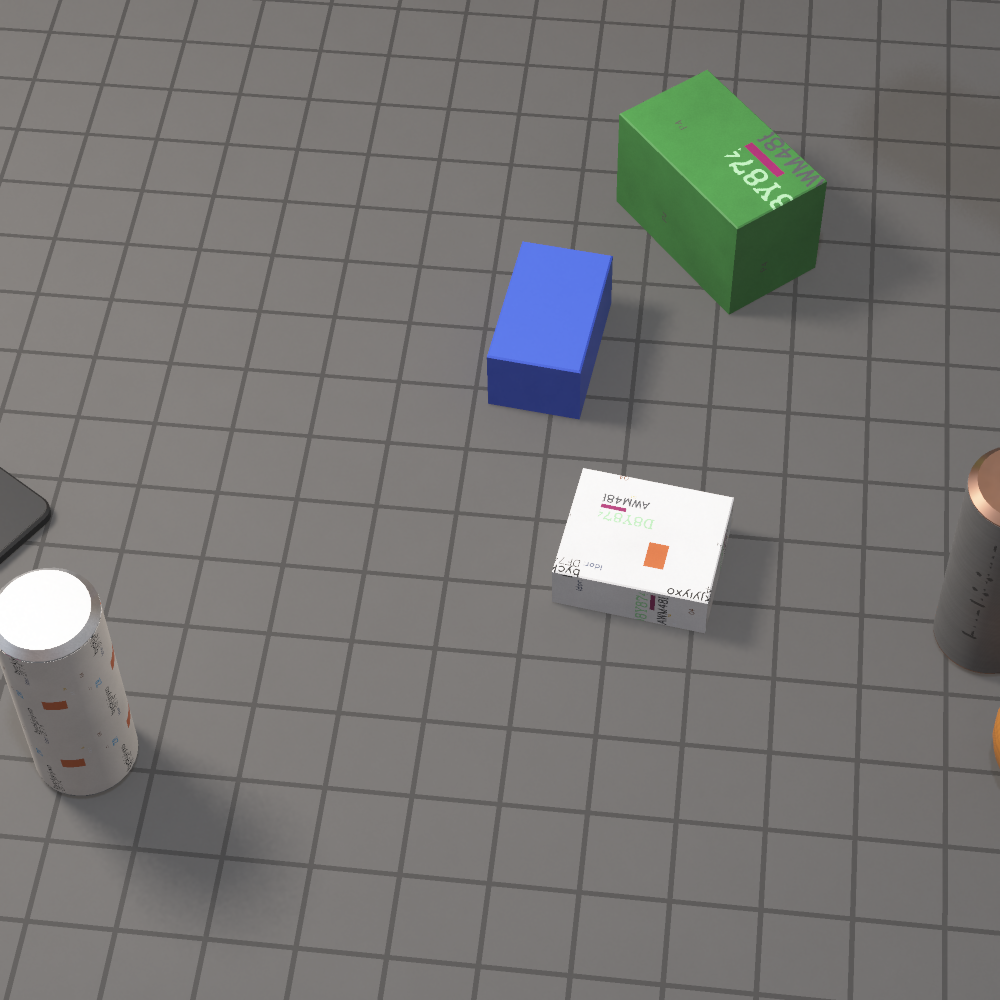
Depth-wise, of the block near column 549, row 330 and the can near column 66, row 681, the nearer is the can.
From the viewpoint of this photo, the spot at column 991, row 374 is 1.35 meters away.
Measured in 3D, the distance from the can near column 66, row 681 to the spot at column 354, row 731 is 0.17 meters.
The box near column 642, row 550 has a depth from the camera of 1.24 meters.
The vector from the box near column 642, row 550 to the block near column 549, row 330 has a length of 0.15 meters.
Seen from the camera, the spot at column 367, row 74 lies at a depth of 1.50 meters.
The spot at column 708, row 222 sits 1.34 meters from the camera.
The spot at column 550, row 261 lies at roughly 1.35 meters from the camera.
